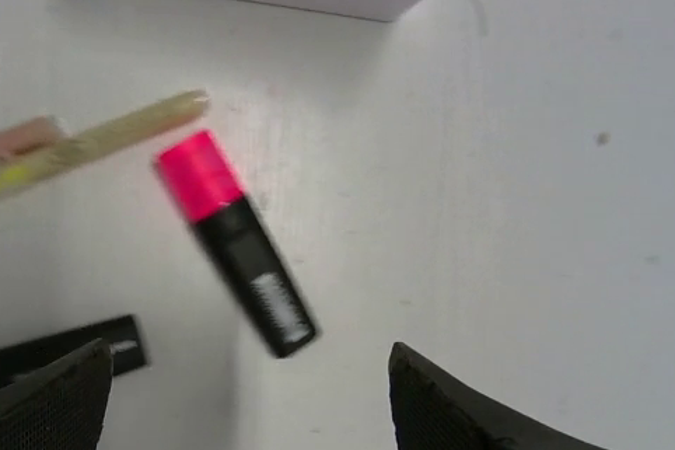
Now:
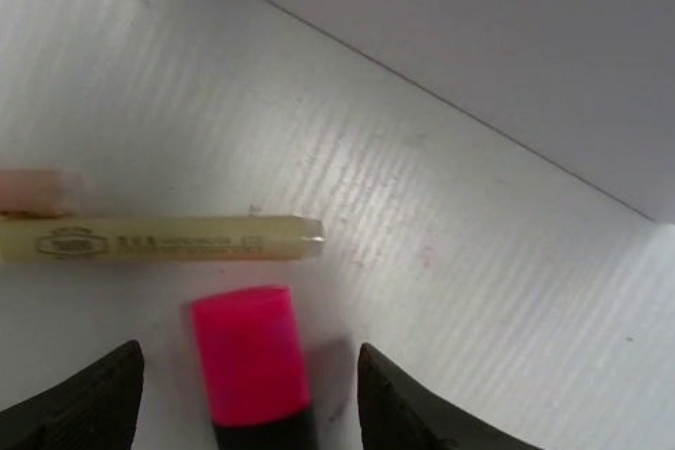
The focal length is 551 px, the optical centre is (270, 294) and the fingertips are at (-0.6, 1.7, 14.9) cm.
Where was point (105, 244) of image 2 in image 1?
[88, 144]
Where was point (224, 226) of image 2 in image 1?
[150, 110]
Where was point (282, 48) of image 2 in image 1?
[136, 6]
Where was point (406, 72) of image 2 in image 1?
out of view
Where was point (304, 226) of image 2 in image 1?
[195, 94]
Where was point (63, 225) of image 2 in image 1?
[59, 143]
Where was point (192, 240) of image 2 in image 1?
[136, 123]
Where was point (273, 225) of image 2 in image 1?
[177, 100]
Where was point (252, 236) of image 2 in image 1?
[169, 109]
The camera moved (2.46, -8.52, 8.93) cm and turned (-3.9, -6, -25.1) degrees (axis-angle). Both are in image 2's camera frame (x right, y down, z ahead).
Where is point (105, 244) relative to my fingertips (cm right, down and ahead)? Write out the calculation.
Same point in image 1: (88, 144)
Lens distortion: small
Corrected for the turn = (88, 144) rotated by (3.9, 6, 25.1) degrees = (233, 56)
Parallax in y = 56 − 244 = -188 px
Pixels from centre = 56 − 294 = -238 px
Depth = (focal length × move down − pixels from centre × move ahead) / parallax = (551 × (-8.52) − (-238) × 8.93) / (-188) = (-4694.52 − (-2125.34)) / (-188) = -2569.18 / (-188) = 13.7 cm
Right of the camera = (x − centre x) × depth / focal length = (105 − 270) × 13.7 / 551 = -4.1 cm
Down from the camera = (y − centre y) × depth / focal length = (244 − 294) × 13.7 / 551 = -1.2 cm
Offset = (right, down, depth) − fingertips = (-4.1, -1.2, 13.7) − (-0.6, 1.7, 14.9) = (-3.5, -2.9, -1.2) cm
Between the fingers? no
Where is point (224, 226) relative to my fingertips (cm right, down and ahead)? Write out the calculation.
Same point in image 1: (150, 110)
Lens distortion: small
Corrected for the turn = (150, 110) rotated by (3.9, 6, 25.1) degrees = (304, 48)
Parallax in y = 48 − 226 = -178 px
Pixels from centre = 48 − 294 = -246 px
Depth = (focal length × move down − pixels from centre × move ahead) / parallax = (551 × (-8.52) − (-246) × 8.93) / (-178) = (-4694.52 − (-2196.78)) / (-178) = -2497.74 / (-178) = 14.0 cm
Right of the camera = (x − centre x) × depth / focal length = (224 − 270) × 14.0 / 551 = -1.2 cm
Down from the camera = (y − centre y) × depth / focal length = (226 − 294) × 14.0 / 551 = -1.7 cm
Offset = (right, down, depth) − fingertips = (-1.2, -1.7, 14.0) − (-0.6, 1.7, 14.9) = (-0.6, -3.4, -0.9) cm
Between the fingers? no
